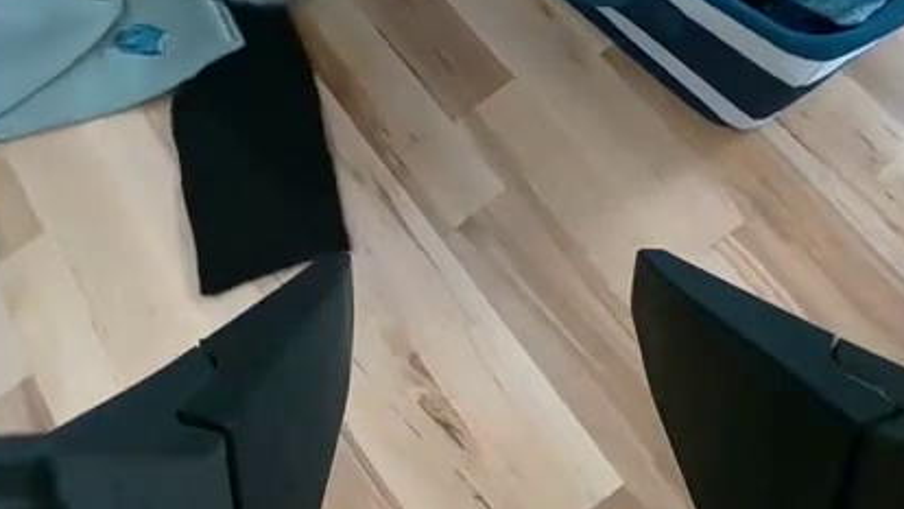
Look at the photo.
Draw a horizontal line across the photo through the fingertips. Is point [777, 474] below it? yes
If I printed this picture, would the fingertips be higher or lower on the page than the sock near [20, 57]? lower
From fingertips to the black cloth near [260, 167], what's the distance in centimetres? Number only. 31.4
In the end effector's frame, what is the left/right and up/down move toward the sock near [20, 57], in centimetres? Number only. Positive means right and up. -27.3, -4.1
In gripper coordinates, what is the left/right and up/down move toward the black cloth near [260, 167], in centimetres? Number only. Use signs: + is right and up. -11.1, -9.1
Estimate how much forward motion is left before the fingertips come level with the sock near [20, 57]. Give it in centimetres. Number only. 34.0
